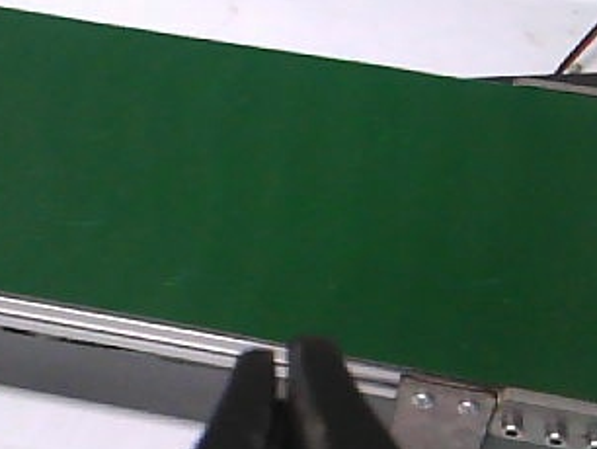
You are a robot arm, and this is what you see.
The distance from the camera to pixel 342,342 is 34.0 cm.
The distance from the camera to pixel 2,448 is 38.2 cm.
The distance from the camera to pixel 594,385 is 33.4 cm.
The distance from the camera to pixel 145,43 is 42.3 cm.
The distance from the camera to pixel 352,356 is 33.7 cm.
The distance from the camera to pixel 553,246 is 36.8 cm.
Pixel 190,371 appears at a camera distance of 35.7 cm.
